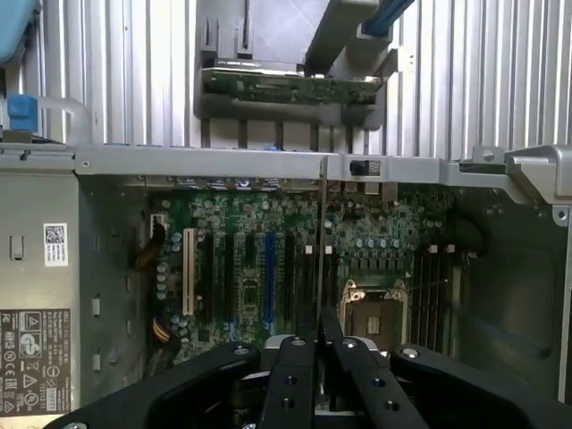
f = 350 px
the surface at (329, 99) distance from the surface at (424, 235) = 18.0 cm
camera depth of the surface at (73, 56) = 35.4 cm
the surface at (363, 100) depth value = 34.5 cm
